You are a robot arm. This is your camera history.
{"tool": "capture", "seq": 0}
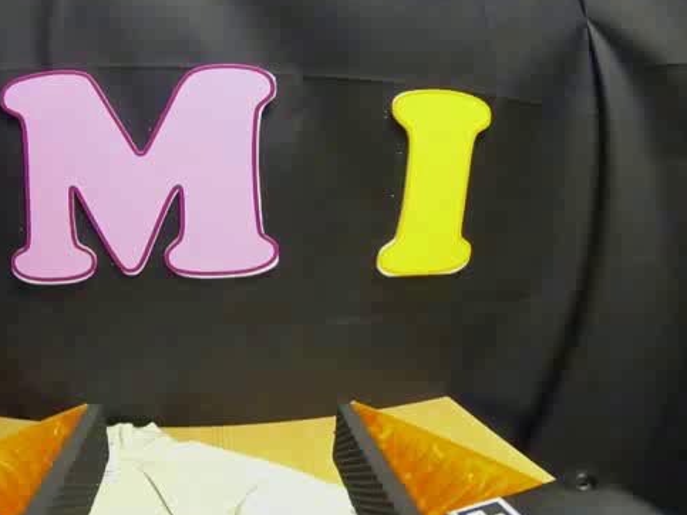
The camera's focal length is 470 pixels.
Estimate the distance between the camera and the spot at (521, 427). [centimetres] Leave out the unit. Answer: 81.6
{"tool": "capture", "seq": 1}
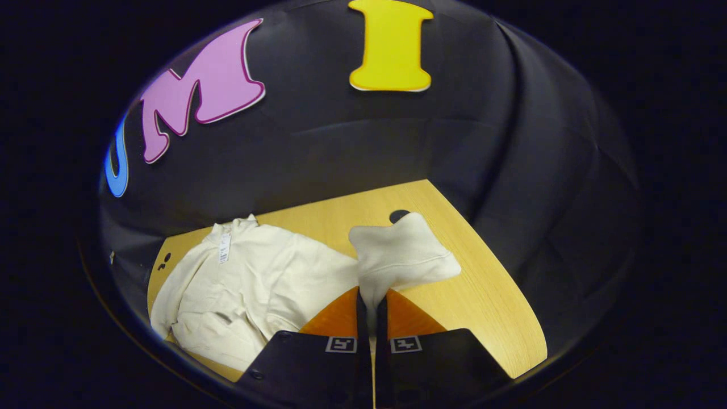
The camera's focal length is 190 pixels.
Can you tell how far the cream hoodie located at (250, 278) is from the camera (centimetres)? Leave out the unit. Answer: 29.1
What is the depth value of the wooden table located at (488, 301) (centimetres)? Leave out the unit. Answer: 20.9
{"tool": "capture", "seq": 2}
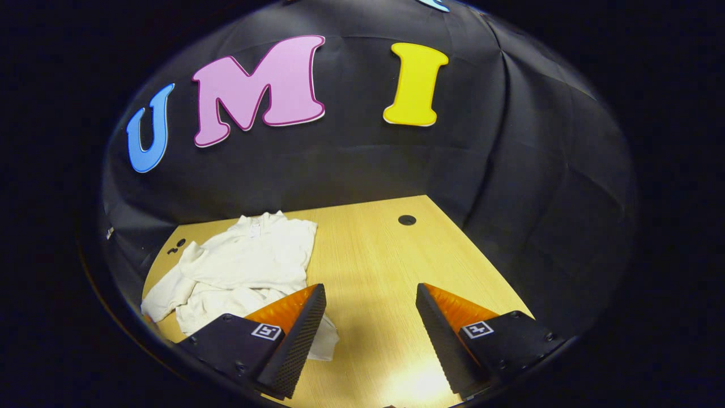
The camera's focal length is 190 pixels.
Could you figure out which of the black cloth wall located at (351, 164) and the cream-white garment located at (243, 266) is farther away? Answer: black cloth wall
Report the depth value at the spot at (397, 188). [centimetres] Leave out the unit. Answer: 61.4
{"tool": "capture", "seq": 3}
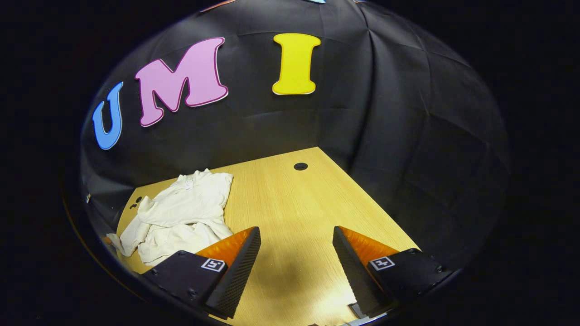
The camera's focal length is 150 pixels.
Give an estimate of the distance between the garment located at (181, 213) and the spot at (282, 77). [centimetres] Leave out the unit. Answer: 62.8
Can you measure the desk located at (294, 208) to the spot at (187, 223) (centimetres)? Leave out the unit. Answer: 32.7
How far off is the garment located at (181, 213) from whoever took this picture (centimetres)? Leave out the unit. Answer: 35.6
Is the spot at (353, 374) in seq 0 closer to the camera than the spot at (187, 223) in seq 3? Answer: no
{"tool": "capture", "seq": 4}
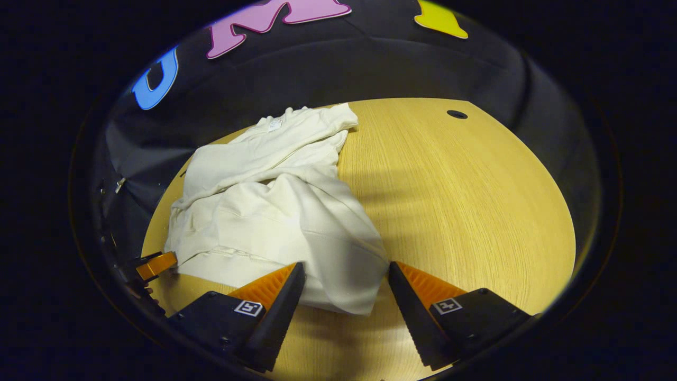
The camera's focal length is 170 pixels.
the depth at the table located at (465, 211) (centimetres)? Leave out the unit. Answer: 16.1
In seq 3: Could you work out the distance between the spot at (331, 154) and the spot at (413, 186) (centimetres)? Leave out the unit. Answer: 44.6
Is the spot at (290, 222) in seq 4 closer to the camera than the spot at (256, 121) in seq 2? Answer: yes
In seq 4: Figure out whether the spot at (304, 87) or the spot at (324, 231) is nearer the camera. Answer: spot at (324, 231)
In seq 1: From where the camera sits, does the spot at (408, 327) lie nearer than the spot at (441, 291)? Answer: yes
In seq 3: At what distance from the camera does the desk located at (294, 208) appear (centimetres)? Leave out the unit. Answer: 38.5
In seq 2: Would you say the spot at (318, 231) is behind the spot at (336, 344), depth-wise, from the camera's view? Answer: yes
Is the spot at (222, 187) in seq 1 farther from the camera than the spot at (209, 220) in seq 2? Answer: no
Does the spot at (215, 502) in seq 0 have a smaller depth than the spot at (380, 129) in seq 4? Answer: no
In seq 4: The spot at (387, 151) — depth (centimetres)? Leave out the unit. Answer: 26.0
